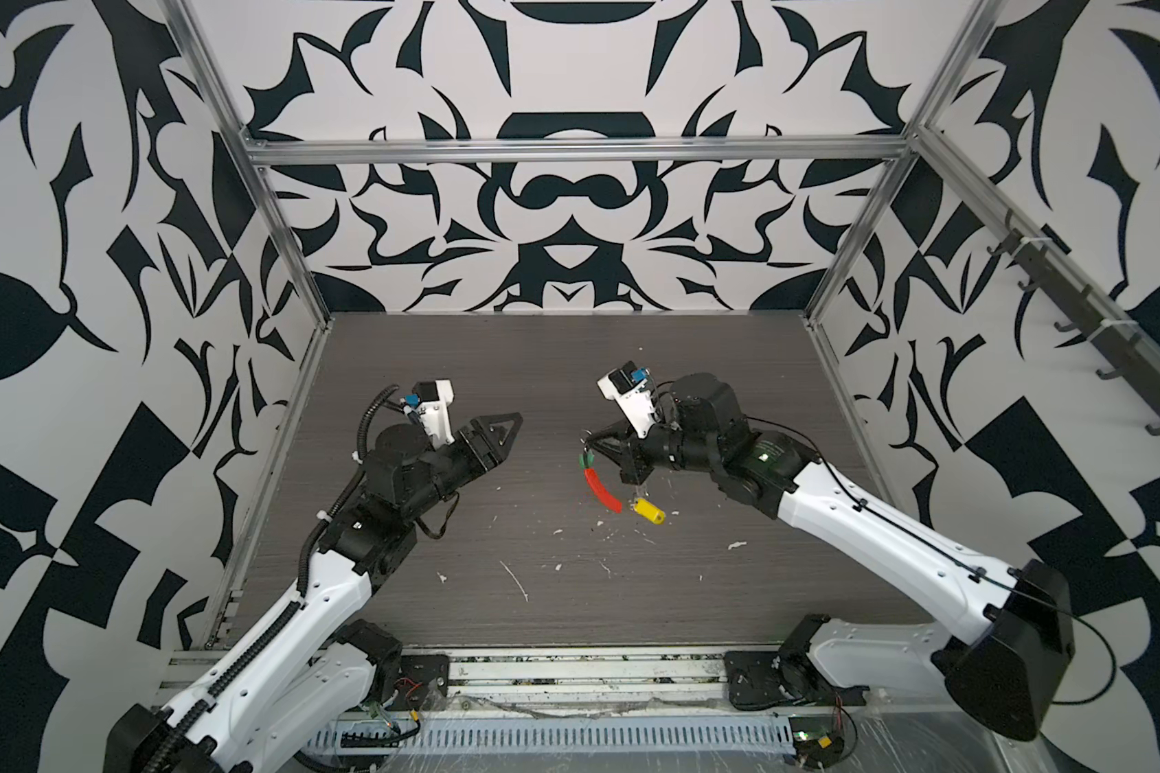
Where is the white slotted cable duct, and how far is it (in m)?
(544, 732), 0.714 m
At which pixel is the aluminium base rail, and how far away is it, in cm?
(489, 684), 76.2 cm
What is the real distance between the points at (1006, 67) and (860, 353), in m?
0.548
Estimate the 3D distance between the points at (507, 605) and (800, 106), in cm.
98.1
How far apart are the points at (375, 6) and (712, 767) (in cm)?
118.5
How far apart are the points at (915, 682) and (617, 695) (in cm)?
38.2
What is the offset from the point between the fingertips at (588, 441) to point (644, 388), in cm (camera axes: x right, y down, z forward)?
6.5, -7.8, -8.0
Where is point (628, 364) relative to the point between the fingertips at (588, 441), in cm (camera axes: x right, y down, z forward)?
4.3, -10.8, -8.7
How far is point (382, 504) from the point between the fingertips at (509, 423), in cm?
22.3
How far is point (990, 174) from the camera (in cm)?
79.2
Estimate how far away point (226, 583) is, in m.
0.892
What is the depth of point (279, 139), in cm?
94.8
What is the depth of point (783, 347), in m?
1.202
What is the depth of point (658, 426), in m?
0.660
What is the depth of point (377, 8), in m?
0.794
